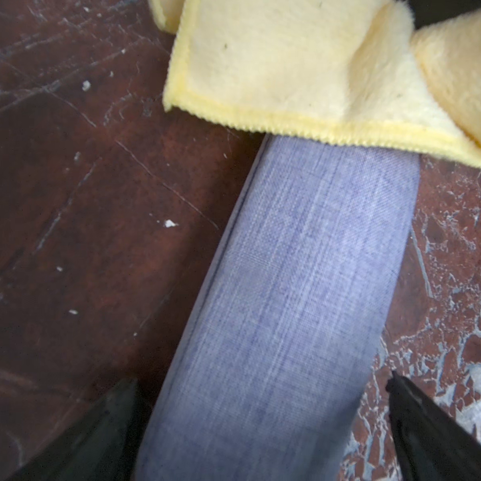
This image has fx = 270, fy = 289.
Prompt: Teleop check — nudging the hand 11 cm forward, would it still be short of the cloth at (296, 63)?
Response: Nope.

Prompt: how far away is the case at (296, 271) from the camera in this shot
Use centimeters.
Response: 8.4

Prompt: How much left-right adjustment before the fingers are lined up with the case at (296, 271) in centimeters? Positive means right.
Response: 1.0

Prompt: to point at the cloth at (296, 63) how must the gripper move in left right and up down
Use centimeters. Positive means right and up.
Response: [1.1, 9.7]

